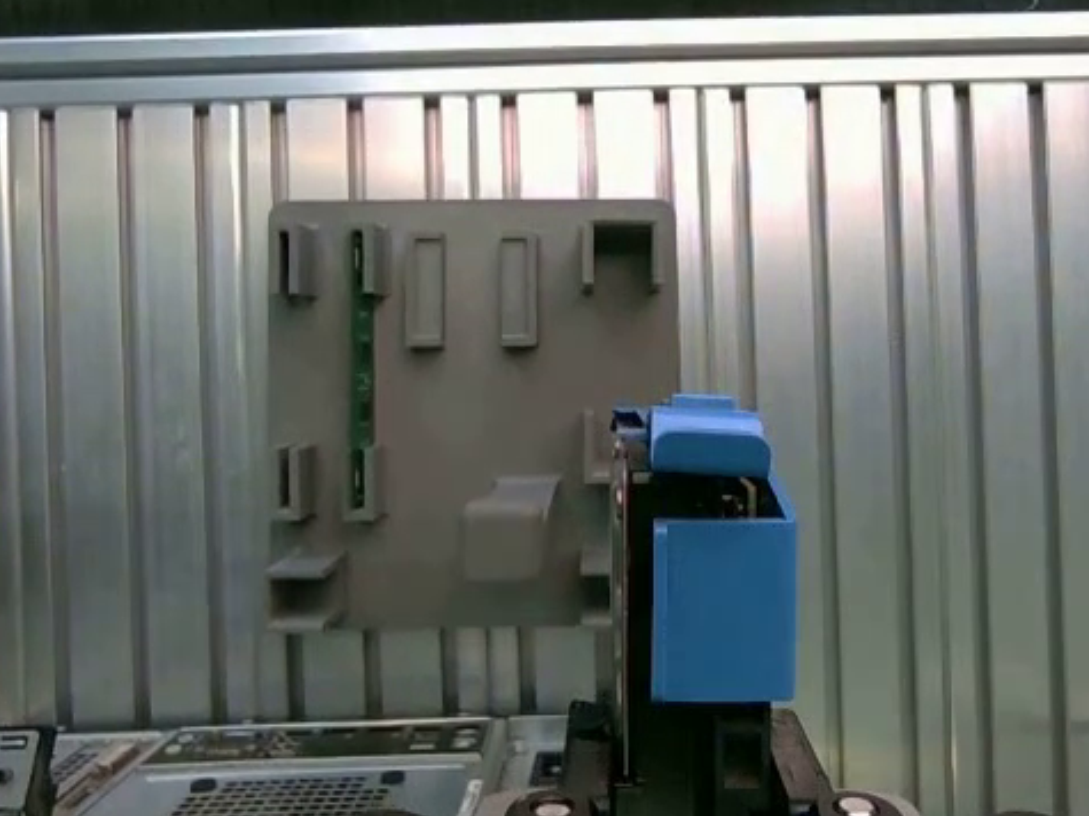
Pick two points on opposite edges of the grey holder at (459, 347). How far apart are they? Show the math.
True span ≈ 21.2 cm
Edges: (472, 202), (472, 624)
Span in pixels = 624 − 202 = 422 px
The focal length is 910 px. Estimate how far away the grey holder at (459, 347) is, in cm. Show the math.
Distance from the camera = focal length × true span / span in pixels = 910 × 21.2 / 422 = 45.7 cm
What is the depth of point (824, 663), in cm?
46.8
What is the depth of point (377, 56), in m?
0.465
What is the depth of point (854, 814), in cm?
10.8
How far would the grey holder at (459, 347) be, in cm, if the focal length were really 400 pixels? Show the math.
Distance from the camera = focal length × true span / span in pixels = 400 × 21.2 / 422 = 20.1 cm
